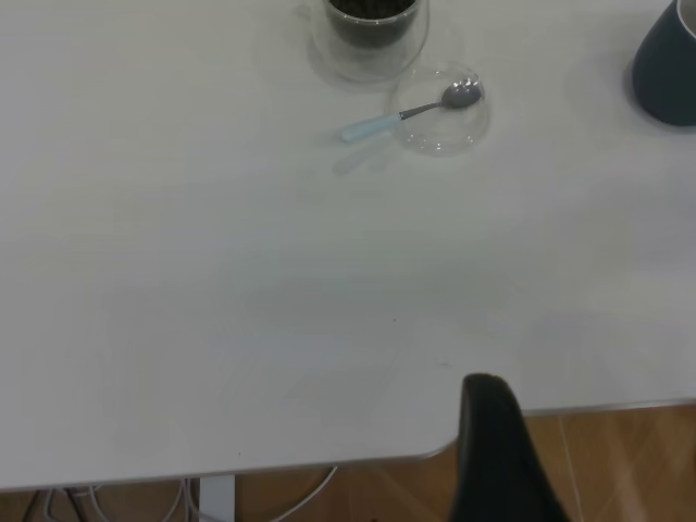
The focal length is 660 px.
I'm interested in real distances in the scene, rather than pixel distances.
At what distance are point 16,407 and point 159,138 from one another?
0.781ft

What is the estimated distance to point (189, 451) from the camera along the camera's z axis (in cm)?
45.8

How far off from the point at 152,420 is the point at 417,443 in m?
0.184

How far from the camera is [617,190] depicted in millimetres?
547

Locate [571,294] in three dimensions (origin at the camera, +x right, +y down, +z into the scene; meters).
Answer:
(0.164, 0.019, 0.509)

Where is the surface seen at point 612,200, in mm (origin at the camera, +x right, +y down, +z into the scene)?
(208, -55, 543)

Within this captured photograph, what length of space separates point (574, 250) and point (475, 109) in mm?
152

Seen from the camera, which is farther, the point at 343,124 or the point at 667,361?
the point at 343,124

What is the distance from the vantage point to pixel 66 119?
0.570 meters

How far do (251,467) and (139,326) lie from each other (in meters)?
0.134

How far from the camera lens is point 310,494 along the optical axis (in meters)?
1.215

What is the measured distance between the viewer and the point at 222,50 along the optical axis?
1.980ft

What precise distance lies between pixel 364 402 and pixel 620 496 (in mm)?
938

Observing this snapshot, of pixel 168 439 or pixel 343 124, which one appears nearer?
pixel 168 439

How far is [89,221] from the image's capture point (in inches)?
20.88

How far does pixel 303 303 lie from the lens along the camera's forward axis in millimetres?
504

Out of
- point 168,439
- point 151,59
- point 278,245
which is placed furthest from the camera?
point 151,59

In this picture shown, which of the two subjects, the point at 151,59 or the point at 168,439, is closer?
the point at 168,439

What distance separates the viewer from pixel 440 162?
21.95 inches

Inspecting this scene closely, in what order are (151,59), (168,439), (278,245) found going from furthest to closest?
(151,59)
(278,245)
(168,439)

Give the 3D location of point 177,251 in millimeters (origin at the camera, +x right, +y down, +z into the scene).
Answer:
(-139, -13, 521)

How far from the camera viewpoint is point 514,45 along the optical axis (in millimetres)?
610

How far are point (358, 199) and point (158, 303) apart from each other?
17.7 centimetres
